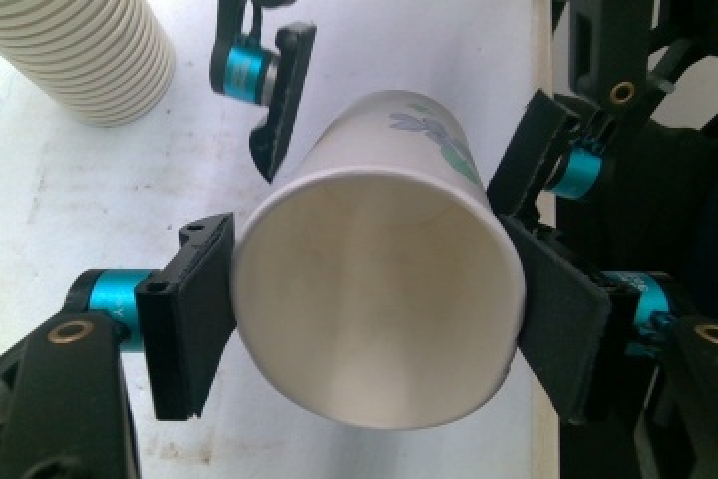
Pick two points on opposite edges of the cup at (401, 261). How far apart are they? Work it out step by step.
Physical size ≈ 5.7 cm
Edge pixels: (240, 333), (495, 220)
Apparent size = √((495 - 240)² + (333 - 220)²) = 279 px
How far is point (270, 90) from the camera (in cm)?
11.6
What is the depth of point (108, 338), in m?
0.068
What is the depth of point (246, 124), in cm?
23.9
